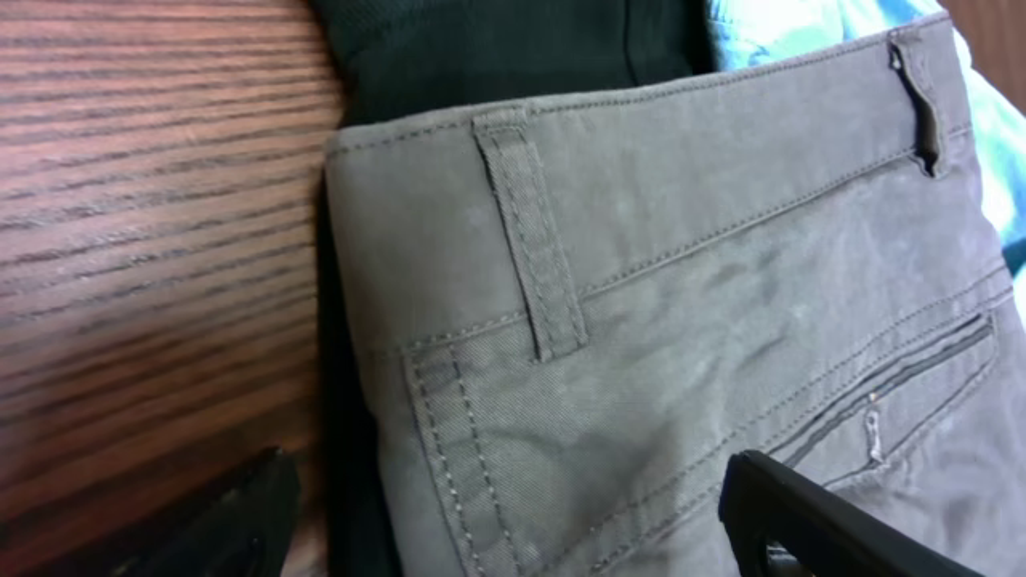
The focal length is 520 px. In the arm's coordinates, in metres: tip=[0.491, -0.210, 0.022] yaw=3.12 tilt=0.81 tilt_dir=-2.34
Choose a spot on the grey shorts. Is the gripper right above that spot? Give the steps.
Grey shorts: pixel (675, 278)
Where the gripper would land: (506, 477)
Error right in the picture ≈ 0.039 m
Error up in the picture ≈ 0.039 m
Picture right, in the arm's axes = (cos(yaw), sin(yaw)) = (cos(3.12), sin(3.12)) = (-1.000, 0.022)
Picture up, in the arm's axes = (-sin(yaw), cos(yaw)) = (-0.022, -1.000)
Move = error right × picture right + error up × picture up = 0.039 × (-1.000, 0.022) + 0.039 × (-0.022, -1.000) = (-0.040, -0.038) m
Goal = tip + move = (0.491, -0.210) + (-0.040, -0.038) = (0.451, -0.248) m
Length of the move = √((-0.040)² + (-0.038)²) = 0.055 m
Lined up (within 0.02 m)? 0.055 ≥ 0.02, so no
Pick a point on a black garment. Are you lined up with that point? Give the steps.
Black garment: pixel (433, 55)
Where the gripper would land: (506, 477)
Error right in the picture ≈ -0.014 m
Error up in the picture ≈ 0.080 m
Picture right, in the arm's axes = (cos(yaw), sin(yaw)) = (cos(3.12), sin(3.12)) = (-1.000, 0.022)
Picture up, in the arm's axes = (-sin(yaw), cos(yaw)) = (-0.022, -1.000)
Move = error right × picture right + error up × picture up = -0.014 × (-1.000, 0.022) + 0.080 × (-0.022, -1.000) = (0.012, -0.080) m
Goal = tip + move = (0.491, -0.210) + (0.012, -0.080) = (0.503, -0.290) m
Length of the move = √(0.012² + (-0.080)²) = 0.081 m
Lined up (within 0.02 m)? 0.081 ≥ 0.02, so no
